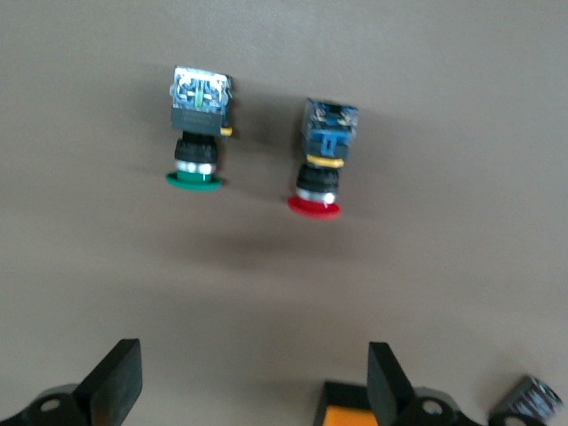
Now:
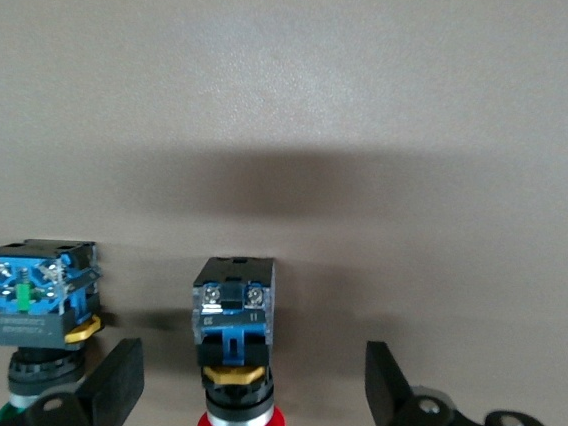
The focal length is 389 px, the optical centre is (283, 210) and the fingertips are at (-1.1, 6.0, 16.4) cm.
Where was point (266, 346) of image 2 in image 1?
[347, 149]
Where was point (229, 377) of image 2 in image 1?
[323, 161]
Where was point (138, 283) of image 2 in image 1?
[255, 109]
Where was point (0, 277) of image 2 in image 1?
[186, 84]
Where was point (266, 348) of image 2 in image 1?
[347, 150]
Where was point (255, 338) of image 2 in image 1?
[342, 143]
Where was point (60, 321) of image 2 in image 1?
[220, 118]
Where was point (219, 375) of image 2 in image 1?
[318, 159]
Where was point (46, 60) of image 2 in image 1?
out of view
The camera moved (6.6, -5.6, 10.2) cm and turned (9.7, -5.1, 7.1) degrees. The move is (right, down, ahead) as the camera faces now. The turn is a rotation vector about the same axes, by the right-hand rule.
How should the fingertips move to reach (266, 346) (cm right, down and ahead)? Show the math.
Match in image 1: (347, 149)
Lens distortion: small
Without the rotation = (347, 149) rotated by (-9.7, 5.1, -7.1) degrees = (378, 205)
Disparity in y = 205 - 346 = -141 px
Pixels from centre = 205 - 210 = -5 px
Depth = (focal length * move down - pixels from centre * move ahead) / disparity = (389 * (-5.6) - (-5) * 10.2) / (-141) = (-2178.4 - (-51)) / (-141) = -2127.4 / (-141) = 15.1 cm
Right of the camera = (x - centre x) * depth / focal length = (266 - 283) * 15.1 / 389 = -0.7 cm
Down from the camera = (y - centre y) * depth / focal length = (346 - 210) * 15.1 / 389 = 5.3 cm
From the fingertips = (right, down, depth) - fingertips = (-0.7, 5.3, 15.1) - (-1.1, 6.0, 16.4) = (0.4, -0.7, -1.3) cm
Would the fingertips close on that exact spot? yes
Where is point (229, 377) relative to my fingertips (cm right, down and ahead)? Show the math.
Match in image 1: (323, 161)
Lens distortion: small
Without the rotation = (323, 161) rotated by (-9.7, 5.1, -7.1) degrees = (356, 220)
Disparity in y = 220 - 377 = -157 px
Pixels from centre = 220 - 210 = 10 px
Depth = (focal length * move down - pixels from centre * move ahead) / disparity = (389 * (-5.6) - 10 * 10.2) / (-157) = (-2178.4 - 102) / (-157) = -2280.4 / (-157) = 14.5 cm
Right of the camera = (x - centre x) * depth / focal length = (229 - 283) * 14.5 / 389 = -2.0 cm
Down from the camera = (y - centre y) * depth / focal length = (377 - 210) * 14.5 / 389 = 6.2 cm
From the fingertips = (right, down, depth) - fingertips = (-2.0, 6.2, 14.5) - (-1.1, 6.0, 16.4) = (-0.9, 0.2, -1.9) cm
Would the fingertips close on that exact spot? yes
